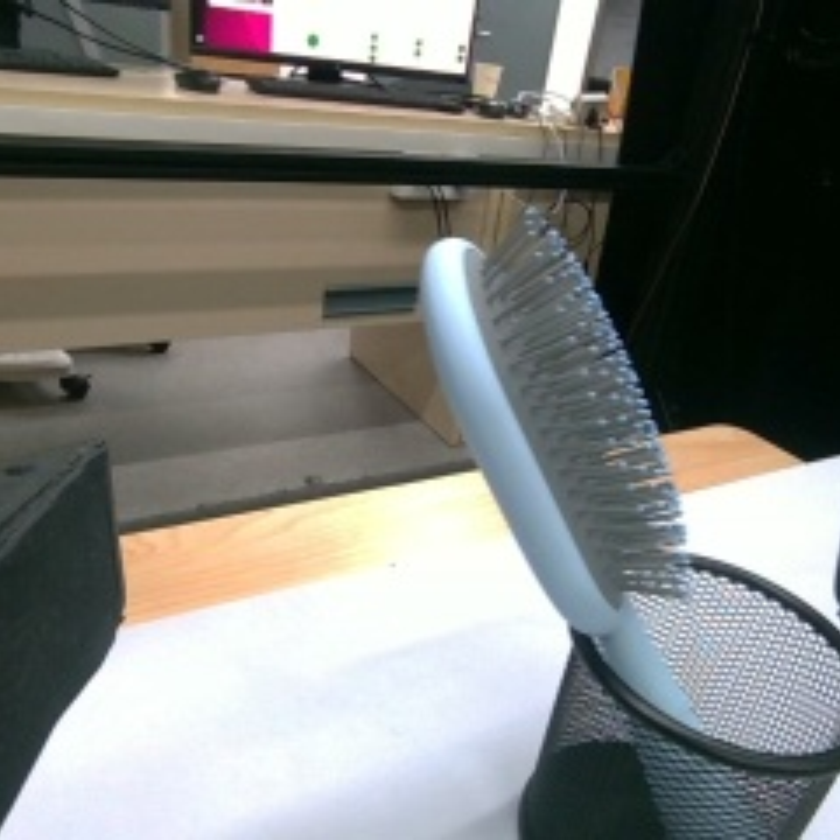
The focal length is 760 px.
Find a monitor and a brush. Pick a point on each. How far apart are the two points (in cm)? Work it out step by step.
Monitor: at (330, 36), depth ~ 158.6 cm
Brush: at (540, 386), depth ~ 18.1 cm
Gap across the image ~ 81.7 cm
Depth gap = 158.6 - 18.1 = 140.5 cm
Total distance = sqrt(gap across the image**2 + depth gap**2) = sqrt(81.7**2 + 140.5**2) = 162.5 cm
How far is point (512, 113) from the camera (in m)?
1.640
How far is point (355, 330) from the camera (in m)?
2.188
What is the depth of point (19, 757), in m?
0.070
